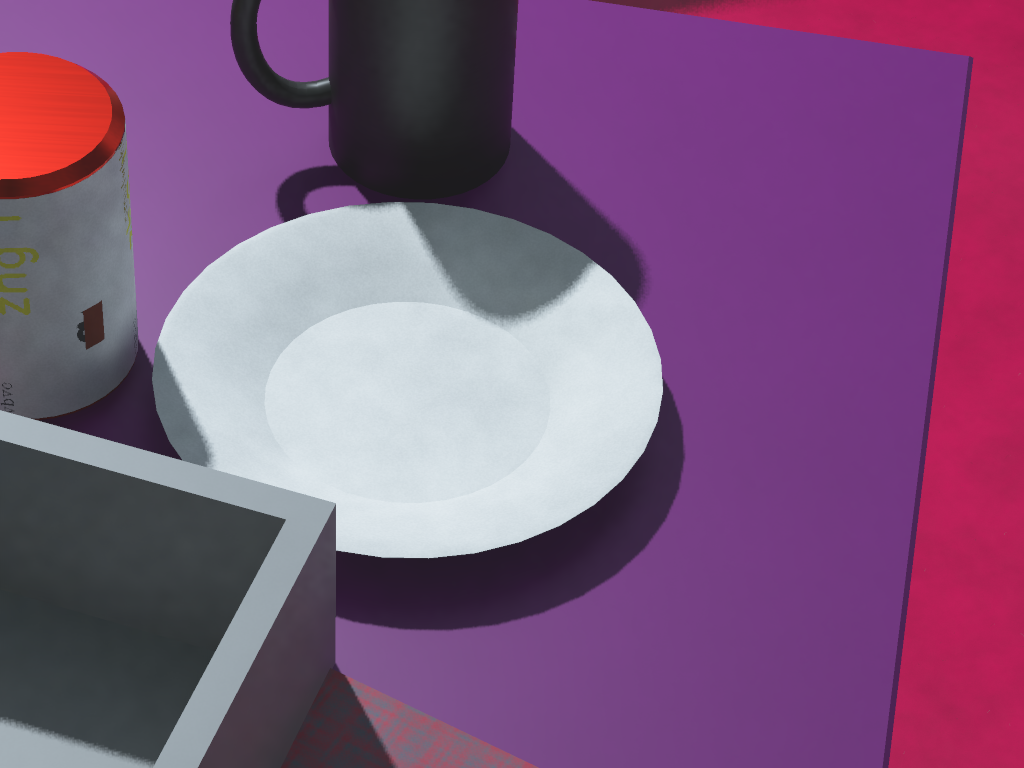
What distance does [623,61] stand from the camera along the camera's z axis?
3.956 ft

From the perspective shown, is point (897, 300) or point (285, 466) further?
point (897, 300)

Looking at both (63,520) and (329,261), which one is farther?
(329,261)

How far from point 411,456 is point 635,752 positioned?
144 millimetres

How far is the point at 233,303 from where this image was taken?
1.075 meters

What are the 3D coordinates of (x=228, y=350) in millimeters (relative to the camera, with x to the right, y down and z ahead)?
(-100, -12, 1062)

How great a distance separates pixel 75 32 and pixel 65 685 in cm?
34.0

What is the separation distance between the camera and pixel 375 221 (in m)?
1.105

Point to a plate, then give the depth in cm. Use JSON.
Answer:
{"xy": [412, 375], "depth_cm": 106.7}

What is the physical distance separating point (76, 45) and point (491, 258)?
21.2 centimetres

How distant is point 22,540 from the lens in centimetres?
96.7

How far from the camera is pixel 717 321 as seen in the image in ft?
3.607

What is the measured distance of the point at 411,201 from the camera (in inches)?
44.86

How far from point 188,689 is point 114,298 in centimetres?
14.6

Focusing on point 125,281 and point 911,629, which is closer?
point 125,281

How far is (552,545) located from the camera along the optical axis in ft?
3.337

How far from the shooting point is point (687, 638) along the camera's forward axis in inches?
38.98

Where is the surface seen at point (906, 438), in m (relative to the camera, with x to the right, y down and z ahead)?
(0.139, 0.019, 1.061)
